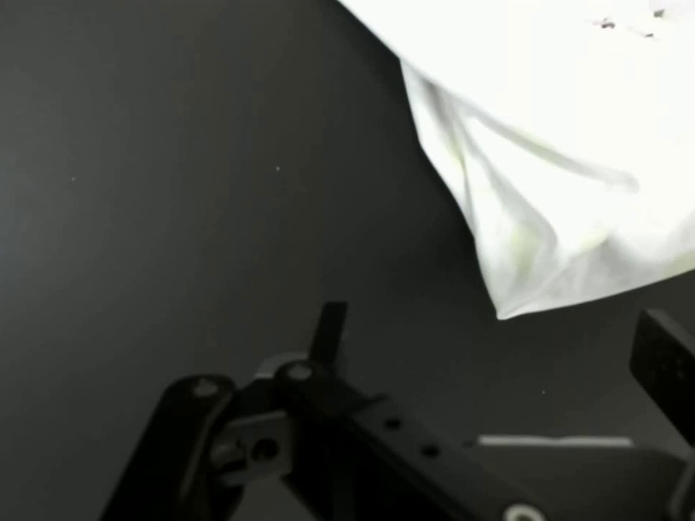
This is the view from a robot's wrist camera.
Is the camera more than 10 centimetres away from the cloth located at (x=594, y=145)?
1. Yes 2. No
1.
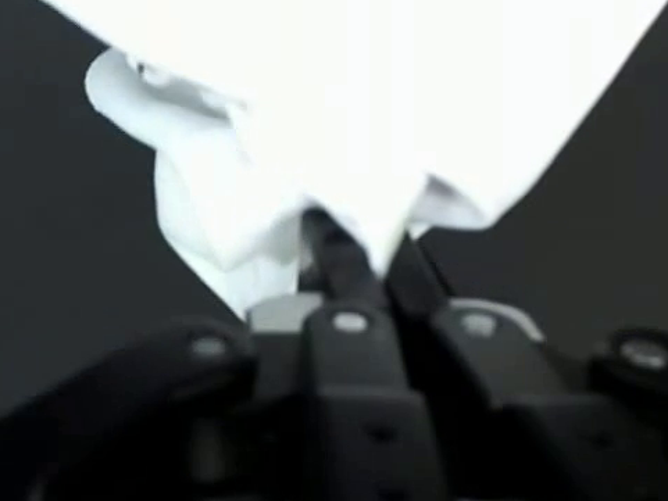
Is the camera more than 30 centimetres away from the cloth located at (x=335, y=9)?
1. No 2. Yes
1.
